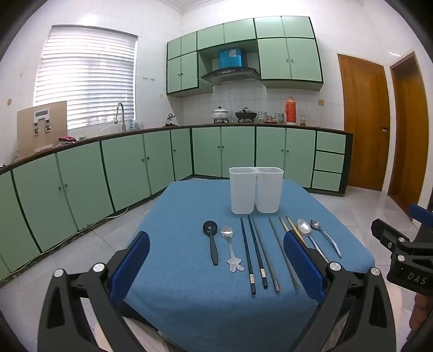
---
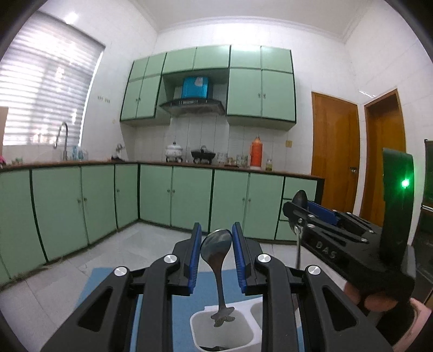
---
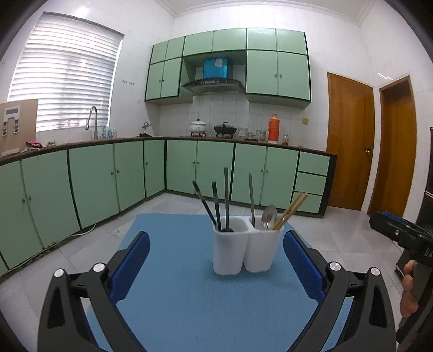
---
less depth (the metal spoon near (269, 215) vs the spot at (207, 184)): the metal spoon near (269, 215)
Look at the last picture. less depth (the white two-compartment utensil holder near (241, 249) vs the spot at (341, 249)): the white two-compartment utensil holder near (241, 249)
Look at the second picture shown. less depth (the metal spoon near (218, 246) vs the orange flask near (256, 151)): the metal spoon
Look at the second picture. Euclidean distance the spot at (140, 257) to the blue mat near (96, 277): 104.2 centimetres
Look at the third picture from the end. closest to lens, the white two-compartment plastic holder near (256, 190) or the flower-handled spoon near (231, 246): the flower-handled spoon
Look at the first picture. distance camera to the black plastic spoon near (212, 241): 34.8 centimetres
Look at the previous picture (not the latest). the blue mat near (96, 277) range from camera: 30.1 centimetres
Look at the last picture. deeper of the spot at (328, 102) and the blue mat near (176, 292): the spot at (328, 102)
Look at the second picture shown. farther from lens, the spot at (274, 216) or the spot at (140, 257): the spot at (274, 216)
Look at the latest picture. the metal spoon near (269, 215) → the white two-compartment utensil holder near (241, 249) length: 10.5 centimetres
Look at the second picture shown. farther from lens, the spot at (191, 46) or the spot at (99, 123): the spot at (191, 46)
